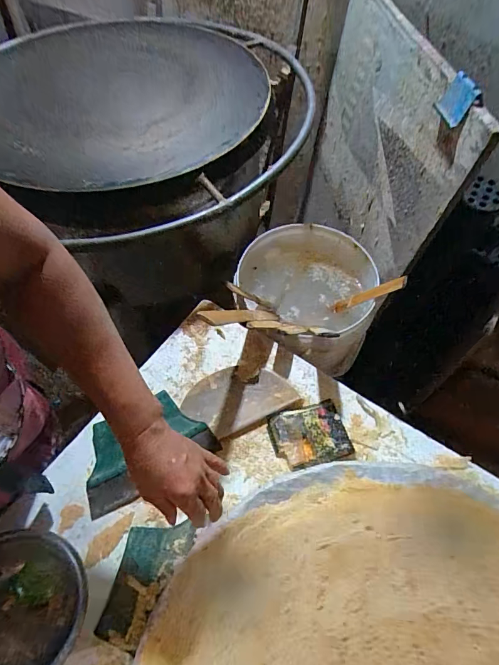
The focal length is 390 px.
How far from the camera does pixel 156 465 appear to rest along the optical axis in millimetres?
399

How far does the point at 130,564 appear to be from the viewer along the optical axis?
0.500 meters

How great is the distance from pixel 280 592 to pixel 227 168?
0.687 meters

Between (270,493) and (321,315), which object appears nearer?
(270,493)

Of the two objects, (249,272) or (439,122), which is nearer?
(439,122)

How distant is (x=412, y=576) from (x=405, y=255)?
1.896 feet

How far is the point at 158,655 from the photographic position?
0.441 meters

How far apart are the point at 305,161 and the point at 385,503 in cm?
113.2

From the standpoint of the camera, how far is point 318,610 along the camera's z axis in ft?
1.526

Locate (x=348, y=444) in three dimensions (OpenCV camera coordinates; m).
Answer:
(0.151, 0.172, 0.588)

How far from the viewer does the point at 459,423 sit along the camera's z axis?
1052 millimetres

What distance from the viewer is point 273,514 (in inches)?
20.77

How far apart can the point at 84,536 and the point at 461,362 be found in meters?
0.914

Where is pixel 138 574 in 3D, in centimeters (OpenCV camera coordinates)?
(-14.2, 31.1, 49.5)

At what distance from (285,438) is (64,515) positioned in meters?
0.331

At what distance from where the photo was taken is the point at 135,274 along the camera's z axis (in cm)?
93.5

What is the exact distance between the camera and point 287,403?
24.25 inches

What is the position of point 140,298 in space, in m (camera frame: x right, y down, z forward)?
(-0.274, -0.084, 0.971)

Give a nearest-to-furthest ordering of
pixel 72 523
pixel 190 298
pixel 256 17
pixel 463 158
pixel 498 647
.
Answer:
pixel 498 647
pixel 72 523
pixel 463 158
pixel 190 298
pixel 256 17

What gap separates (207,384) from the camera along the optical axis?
62.7 cm

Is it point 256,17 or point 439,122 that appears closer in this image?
point 439,122

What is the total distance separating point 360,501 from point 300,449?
10.7cm

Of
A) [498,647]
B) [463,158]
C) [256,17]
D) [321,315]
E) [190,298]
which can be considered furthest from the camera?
[256,17]
